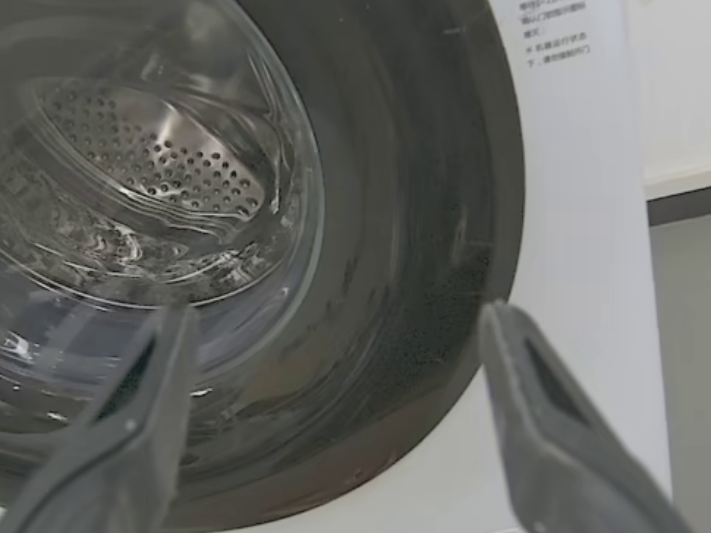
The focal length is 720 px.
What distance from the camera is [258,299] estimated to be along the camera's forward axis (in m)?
0.453

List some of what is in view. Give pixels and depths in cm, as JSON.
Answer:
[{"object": "text label", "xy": [550, 13], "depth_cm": 34.2}]

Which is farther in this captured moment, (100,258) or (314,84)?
(100,258)

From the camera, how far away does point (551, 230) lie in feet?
1.313

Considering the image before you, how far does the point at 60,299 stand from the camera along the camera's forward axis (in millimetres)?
485

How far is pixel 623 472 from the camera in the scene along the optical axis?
85 millimetres

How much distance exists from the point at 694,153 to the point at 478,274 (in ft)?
2.599

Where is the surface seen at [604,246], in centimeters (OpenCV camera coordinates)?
(13.7, -1.1, 40.6)

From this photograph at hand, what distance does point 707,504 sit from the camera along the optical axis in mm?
660

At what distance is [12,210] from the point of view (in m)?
0.458

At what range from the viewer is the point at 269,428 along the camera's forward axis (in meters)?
0.455

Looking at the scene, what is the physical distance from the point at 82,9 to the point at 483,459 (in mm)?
375

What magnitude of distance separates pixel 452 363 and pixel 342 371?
69 mm

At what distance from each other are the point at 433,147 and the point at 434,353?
11.9cm

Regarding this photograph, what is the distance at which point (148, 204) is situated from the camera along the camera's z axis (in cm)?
45.9

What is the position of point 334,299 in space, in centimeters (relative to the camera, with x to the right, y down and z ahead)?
(-1.3, 1.9, 41.1)
